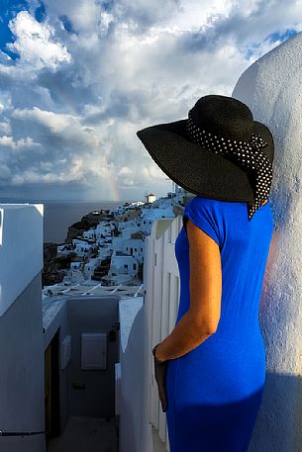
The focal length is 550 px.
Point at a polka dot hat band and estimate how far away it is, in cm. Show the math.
Location: (241, 157)
Endpoints: (189, 114), (269, 186)
Apparent span = √((269 − 189)² + (186 − 114)²) = 108 px
Physical span ≈ 33.6 cm
Depth = focal length × physical span / apparent span = 550 × 33.6 / 108 = 171.1 cm
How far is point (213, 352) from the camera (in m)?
1.723
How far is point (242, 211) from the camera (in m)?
1.694
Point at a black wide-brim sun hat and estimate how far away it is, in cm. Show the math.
Location: (204, 160)
Endpoints: (146, 148), (273, 149)
Apparent span = √((273 − 146)² + (149 − 148)²) = 127 px
Physical span ≈ 39.4 cm
Depth = focal length × physical span / apparent span = 550 × 39.4 / 127 = 170.6 cm
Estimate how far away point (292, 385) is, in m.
1.918
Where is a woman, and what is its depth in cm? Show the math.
Location: (215, 276)
Endpoints: (212, 451), (221, 98)
Apparent span = √((221 − 212)² + (451 − 98)²) = 353 px
Physical span ≈ 110.5 cm
Depth = focal length × physical span / apparent span = 550 × 110.5 / 353 = 172.2 cm
